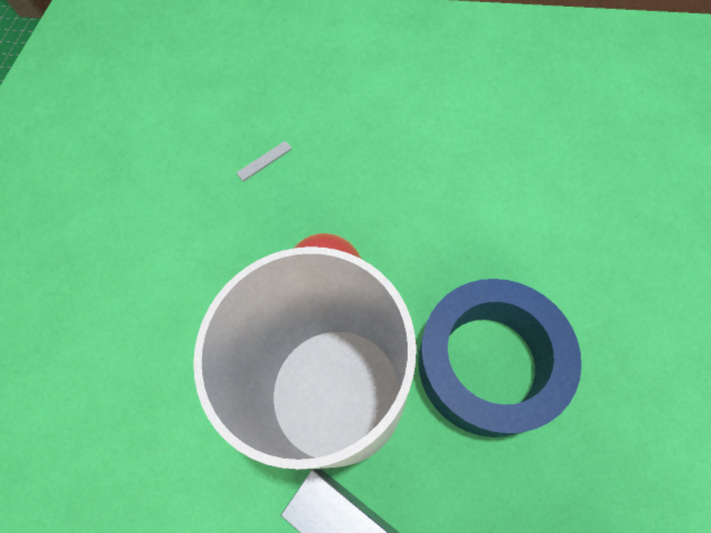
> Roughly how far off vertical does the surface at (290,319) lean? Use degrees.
1 deg
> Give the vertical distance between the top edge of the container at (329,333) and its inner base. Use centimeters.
15.5 cm
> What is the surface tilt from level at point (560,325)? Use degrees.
0 deg
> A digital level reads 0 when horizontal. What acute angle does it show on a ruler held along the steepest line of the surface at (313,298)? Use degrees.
90 deg
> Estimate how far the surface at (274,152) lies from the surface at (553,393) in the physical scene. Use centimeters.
34.1 cm
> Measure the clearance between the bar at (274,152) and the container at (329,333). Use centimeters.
17.9 cm
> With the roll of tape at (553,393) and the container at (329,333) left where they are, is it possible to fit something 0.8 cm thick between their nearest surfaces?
yep
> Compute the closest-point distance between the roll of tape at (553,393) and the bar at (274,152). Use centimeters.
22.9 cm
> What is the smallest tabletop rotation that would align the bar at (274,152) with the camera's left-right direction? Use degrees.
38 deg
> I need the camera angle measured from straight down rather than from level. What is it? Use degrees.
24 deg
